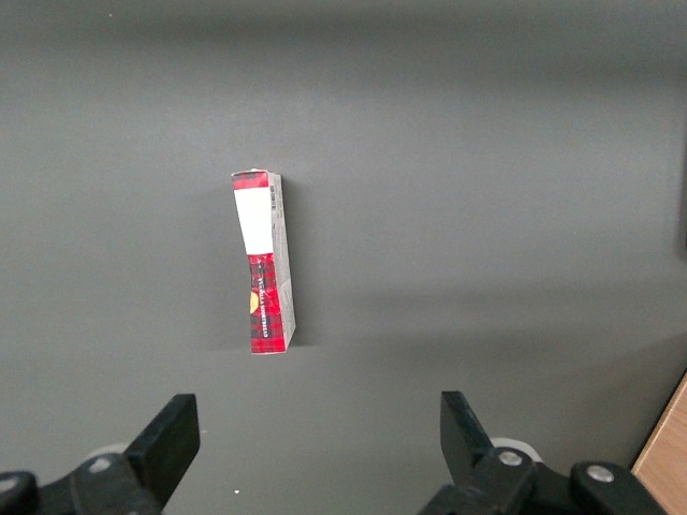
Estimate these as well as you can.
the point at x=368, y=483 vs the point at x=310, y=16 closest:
the point at x=310, y=16
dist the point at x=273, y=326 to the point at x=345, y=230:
0.149 meters
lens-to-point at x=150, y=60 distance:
0.491 meters
